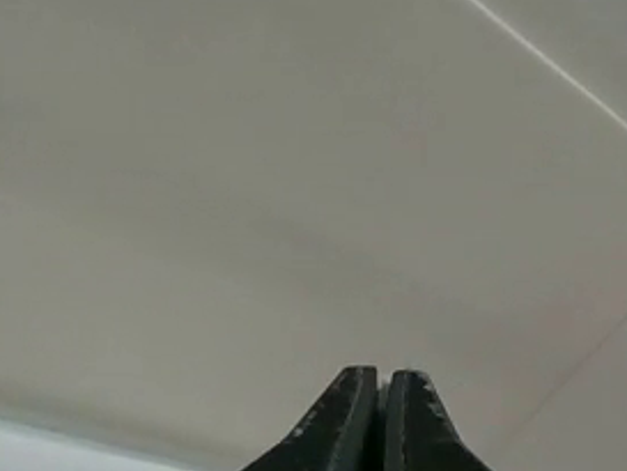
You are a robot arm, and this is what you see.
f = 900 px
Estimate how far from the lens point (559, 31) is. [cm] 80 centimeters
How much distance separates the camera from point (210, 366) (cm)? 90 centimeters
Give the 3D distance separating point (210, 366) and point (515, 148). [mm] 367 millimeters
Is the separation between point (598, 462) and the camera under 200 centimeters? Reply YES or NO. YES
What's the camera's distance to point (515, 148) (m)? 0.85 meters
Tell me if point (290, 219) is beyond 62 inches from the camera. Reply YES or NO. NO
